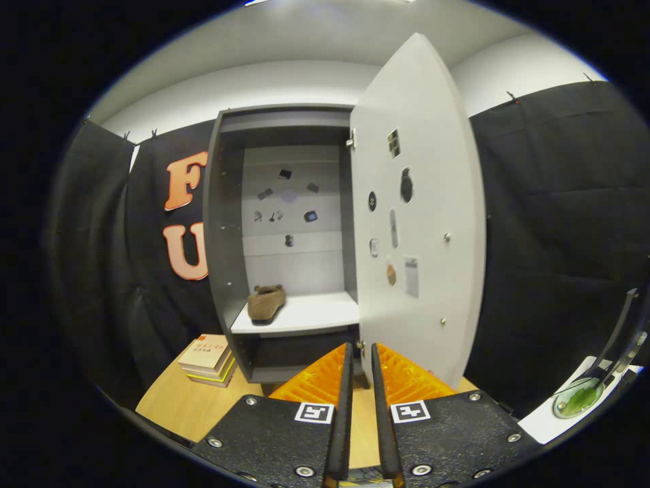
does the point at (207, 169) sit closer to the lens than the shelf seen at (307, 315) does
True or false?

true

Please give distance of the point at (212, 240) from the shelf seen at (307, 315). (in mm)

311 millimetres or so.

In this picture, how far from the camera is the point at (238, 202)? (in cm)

68.4 centimetres.

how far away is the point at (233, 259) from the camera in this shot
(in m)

Roughly 0.598 metres.

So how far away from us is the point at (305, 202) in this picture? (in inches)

Depth: 29.8 inches.

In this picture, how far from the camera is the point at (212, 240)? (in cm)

Around 46.2 centimetres.

